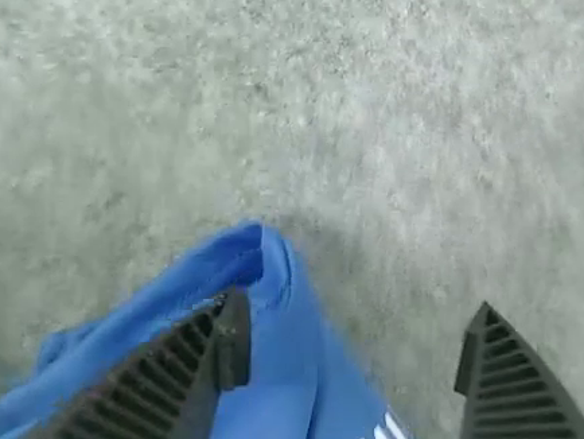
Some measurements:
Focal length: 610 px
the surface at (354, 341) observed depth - 210 mm
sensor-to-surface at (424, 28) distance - 209 mm
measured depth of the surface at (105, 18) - 193 mm
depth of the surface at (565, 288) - 220 mm
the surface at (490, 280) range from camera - 216 mm
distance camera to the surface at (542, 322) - 220 mm
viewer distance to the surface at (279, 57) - 202 mm
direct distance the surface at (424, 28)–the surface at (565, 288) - 106 mm
